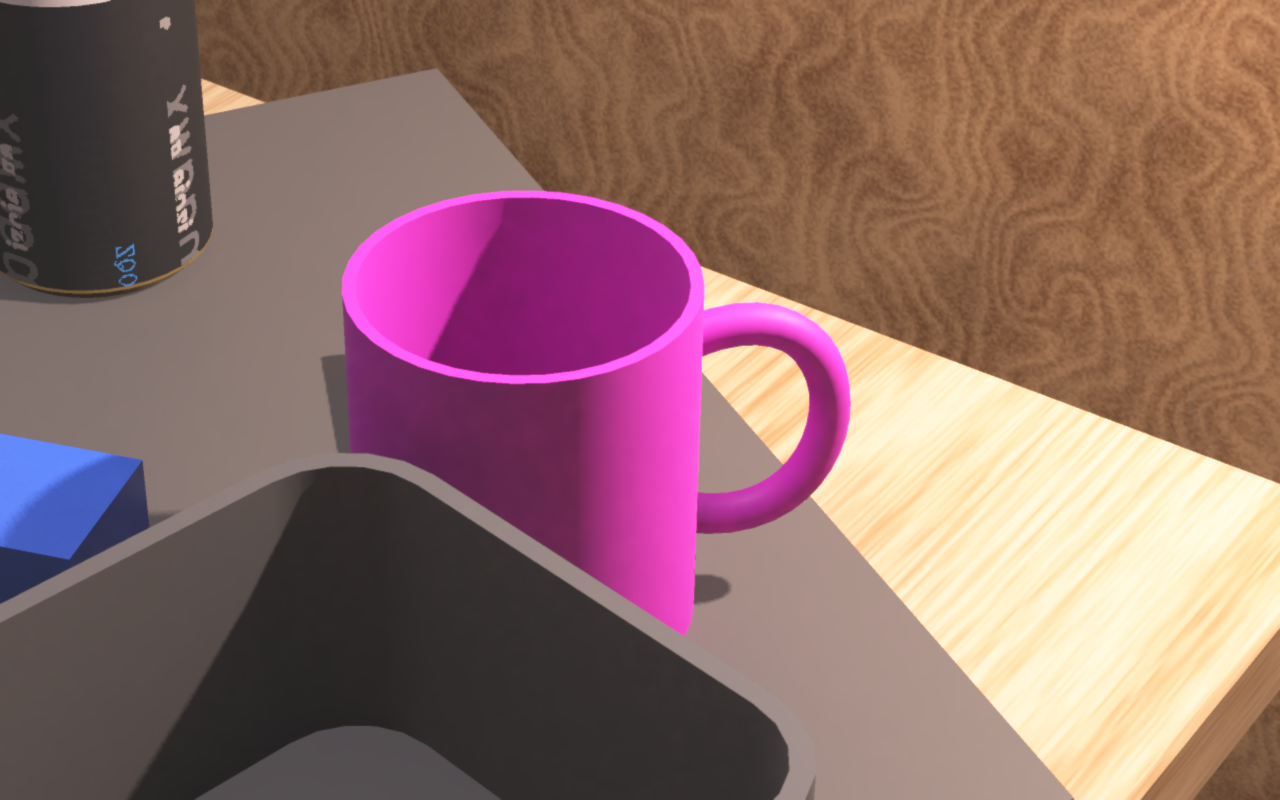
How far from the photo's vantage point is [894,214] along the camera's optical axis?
3.542 feet

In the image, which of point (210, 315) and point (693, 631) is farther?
point (210, 315)

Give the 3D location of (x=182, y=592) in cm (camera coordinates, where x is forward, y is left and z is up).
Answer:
(58.2, 9.5, -4.0)

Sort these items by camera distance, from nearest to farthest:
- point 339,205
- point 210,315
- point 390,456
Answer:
point 390,456, point 210,315, point 339,205

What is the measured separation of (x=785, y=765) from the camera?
1.723 feet

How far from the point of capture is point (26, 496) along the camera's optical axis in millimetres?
669

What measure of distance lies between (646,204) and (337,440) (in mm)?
440

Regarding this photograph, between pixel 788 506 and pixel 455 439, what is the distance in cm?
10.0

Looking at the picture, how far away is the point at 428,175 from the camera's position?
845 millimetres

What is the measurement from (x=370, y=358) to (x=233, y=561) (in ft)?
0.179

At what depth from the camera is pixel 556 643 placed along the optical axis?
0.573 meters

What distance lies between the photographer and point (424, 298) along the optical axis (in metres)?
0.662

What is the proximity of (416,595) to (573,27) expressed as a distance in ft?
1.840

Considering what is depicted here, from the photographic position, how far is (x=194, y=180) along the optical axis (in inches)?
30.89

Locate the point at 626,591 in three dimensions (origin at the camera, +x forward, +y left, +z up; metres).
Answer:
(0.634, 0.003, -0.043)

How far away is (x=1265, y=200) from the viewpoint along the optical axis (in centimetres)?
97.9

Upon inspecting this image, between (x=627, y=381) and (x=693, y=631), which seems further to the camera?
(x=693, y=631)
